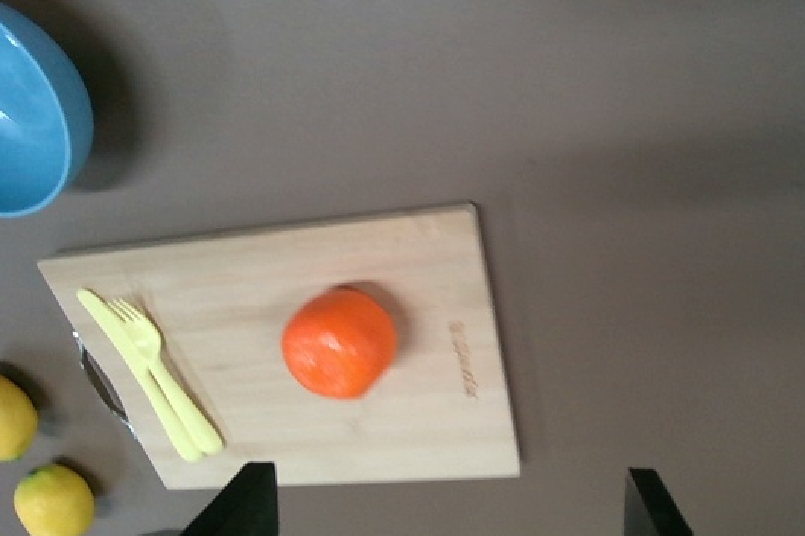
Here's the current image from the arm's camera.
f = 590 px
1. Tell me the sideways offset of the orange at 340,338 relative to the end effector. Use cm. Reply in plain English.
Relative to the jaws, the side-to-side position of the orange at 340,338 is 8.4cm left.
2. How far ahead, along the approach direction, is the orange at 340,338 from the gripper fingers (cm)? Reply in plain English.
Counting only the direction the gripper points, the orange at 340,338 is ahead of the jaw tips by 20.9cm.
